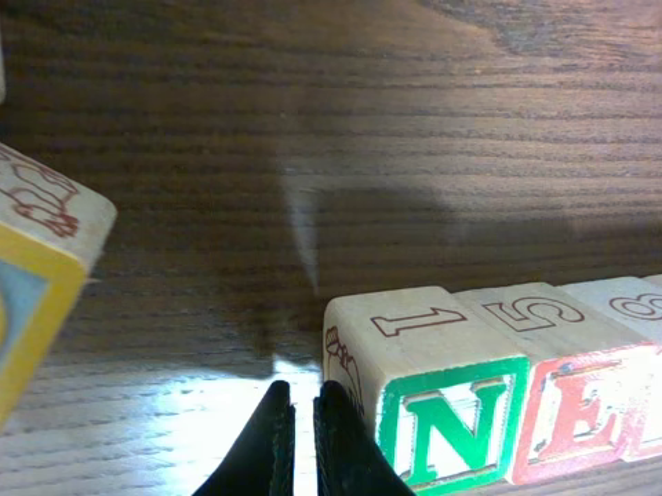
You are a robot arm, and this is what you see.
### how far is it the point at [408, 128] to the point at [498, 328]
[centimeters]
4.5cm

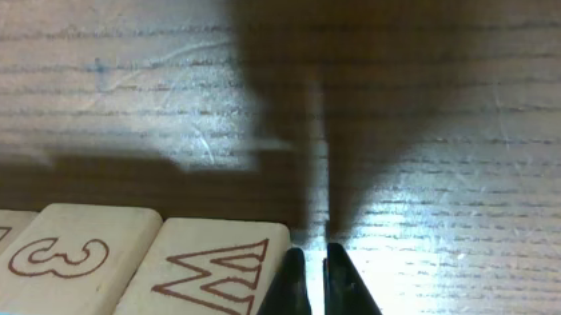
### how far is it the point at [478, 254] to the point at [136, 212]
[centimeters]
7.9cm

